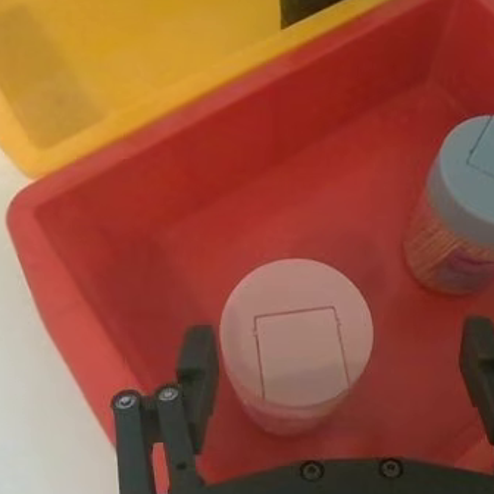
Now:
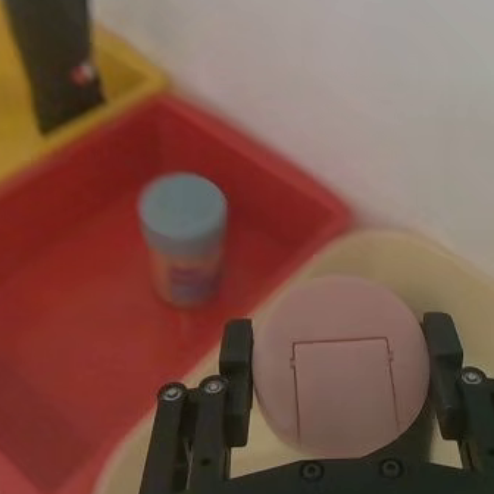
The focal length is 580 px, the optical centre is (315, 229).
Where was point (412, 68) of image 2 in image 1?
out of view
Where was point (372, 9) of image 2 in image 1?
out of view
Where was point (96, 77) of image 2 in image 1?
out of view
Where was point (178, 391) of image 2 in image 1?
on the gripper
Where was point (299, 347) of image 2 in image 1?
moved
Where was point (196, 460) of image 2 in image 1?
on the gripper
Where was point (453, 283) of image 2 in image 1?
out of view
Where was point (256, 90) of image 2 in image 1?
out of view
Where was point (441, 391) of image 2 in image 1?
on the gripper
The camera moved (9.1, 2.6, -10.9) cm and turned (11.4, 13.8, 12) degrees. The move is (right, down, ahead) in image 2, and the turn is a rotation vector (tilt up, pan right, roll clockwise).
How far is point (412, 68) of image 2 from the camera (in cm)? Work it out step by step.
Match in image 1: out of view, so can't triangulate
Depth: about 32.0 cm
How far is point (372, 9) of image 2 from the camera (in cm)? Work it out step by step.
Match in image 1: out of view, so can't triangulate
Depth: about 31.4 cm
